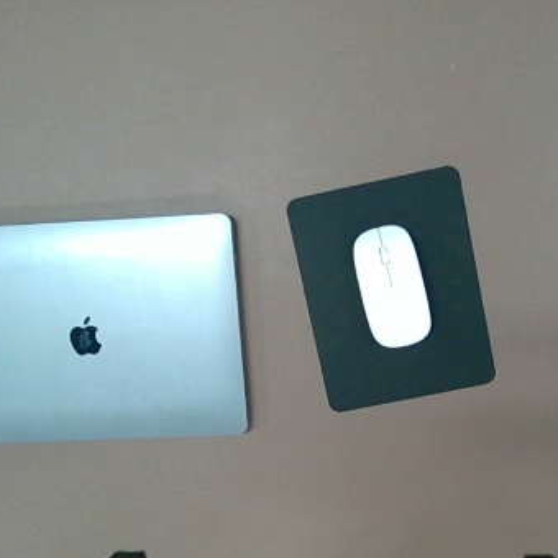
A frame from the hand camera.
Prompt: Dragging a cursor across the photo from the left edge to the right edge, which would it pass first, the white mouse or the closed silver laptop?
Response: the closed silver laptop

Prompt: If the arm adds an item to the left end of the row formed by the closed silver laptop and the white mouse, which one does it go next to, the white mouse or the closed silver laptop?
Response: the closed silver laptop

